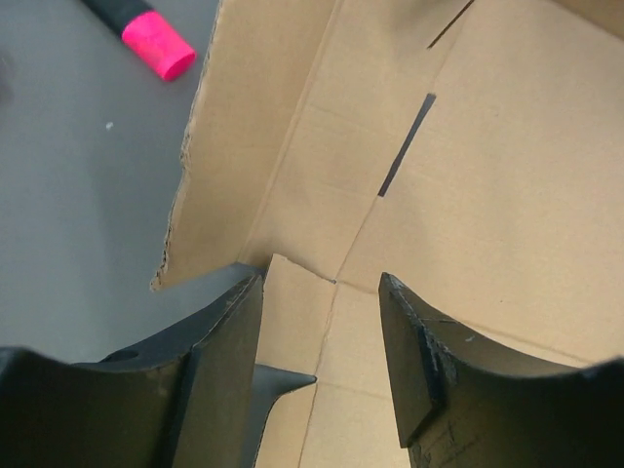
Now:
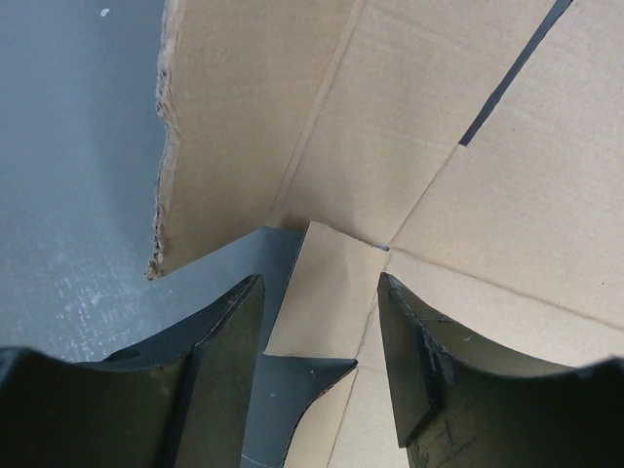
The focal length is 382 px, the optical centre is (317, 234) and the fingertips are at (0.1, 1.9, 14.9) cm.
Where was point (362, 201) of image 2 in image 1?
[312, 240]
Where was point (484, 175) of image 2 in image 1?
[399, 218]
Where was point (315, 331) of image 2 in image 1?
[281, 345]
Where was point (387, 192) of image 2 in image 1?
[330, 233]
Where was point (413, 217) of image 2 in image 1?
[352, 254]
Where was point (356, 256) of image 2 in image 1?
[310, 285]
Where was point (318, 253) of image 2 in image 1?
[281, 278]
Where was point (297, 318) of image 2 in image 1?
[267, 332]
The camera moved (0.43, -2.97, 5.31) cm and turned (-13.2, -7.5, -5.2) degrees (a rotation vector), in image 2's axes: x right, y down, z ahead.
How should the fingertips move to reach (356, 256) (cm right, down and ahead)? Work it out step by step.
In image 1: (310, 285)
Lens distortion: small
Corrected for the turn = (310, 285) rotated by (13.2, 7.5, 5.2) degrees = (360, 198)
Parallax in y = 198 − 256 = -58 px
Pixels from centre = 198 − 234 = -36 px
Depth = (focal length × move down − pixels from centre × move ahead) ÷ parallax = (382 × (-2.97) − (-36) × 5.31) ÷ (-58) = (-1134.54 − (-191.16)) ÷ (-58) = -943.38 ÷ (-58) = 16.3 cm
Right of the camera = (x − centre x) × depth ÷ focal length = (356 − 317) × 16.3 ÷ 382 = 1.7 cm
Down from the camera = (y − centre y) × depth ÷ focal length = (256 − 234) × 16.3 ÷ 382 = 0.9 cm
From the fingertips = (right, down, depth) − fingertips = (1.7, 0.9, 16.3) − (0.1, 1.9, 14.9) = (1.6, -1.0, 1.4) cm
If I closed now, would that point be between the fingertips? no
